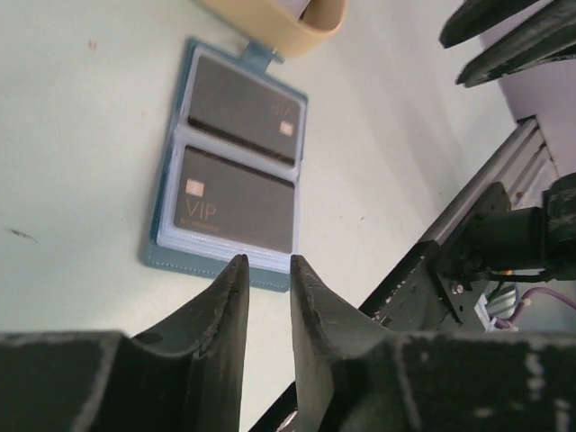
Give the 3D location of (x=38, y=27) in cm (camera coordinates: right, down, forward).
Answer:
(-13.6, -10.3, 20.4)

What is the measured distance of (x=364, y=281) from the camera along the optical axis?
325mm

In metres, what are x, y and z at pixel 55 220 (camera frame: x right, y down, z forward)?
(-0.120, 0.002, 0.193)

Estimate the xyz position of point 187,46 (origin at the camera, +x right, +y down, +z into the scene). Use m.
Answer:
(-0.068, -0.115, 0.259)

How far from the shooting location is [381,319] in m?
0.33

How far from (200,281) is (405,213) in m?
0.22

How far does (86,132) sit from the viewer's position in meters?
0.21

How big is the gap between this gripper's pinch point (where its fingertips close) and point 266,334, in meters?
0.12

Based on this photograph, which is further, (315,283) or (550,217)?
(550,217)

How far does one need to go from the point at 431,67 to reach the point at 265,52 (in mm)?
258

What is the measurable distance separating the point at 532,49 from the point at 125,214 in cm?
19.8

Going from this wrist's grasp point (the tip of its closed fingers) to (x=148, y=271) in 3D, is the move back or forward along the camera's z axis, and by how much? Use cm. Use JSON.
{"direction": "forward", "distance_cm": 6.9}

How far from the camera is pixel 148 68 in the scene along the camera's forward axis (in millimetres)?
239

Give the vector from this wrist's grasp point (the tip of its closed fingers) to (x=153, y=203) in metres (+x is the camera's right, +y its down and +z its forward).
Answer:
(-0.072, -0.025, 0.077)

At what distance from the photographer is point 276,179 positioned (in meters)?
0.27

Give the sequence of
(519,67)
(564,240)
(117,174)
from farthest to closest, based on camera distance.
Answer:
(564,240) → (117,174) → (519,67)

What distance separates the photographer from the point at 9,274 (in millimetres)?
177

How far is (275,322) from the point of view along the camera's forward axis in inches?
10.41

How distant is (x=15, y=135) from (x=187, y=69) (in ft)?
0.36

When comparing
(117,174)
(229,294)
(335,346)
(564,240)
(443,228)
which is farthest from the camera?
(443,228)

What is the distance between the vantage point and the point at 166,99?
9.59 inches

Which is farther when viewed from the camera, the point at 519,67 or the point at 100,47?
the point at 100,47

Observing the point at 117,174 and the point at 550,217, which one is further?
the point at 550,217

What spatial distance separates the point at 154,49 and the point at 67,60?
0.177 ft

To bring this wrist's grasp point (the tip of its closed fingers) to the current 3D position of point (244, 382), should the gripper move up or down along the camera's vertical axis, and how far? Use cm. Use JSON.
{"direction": "down", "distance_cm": 8.7}

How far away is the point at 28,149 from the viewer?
0.19 metres

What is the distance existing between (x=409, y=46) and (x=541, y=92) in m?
0.30
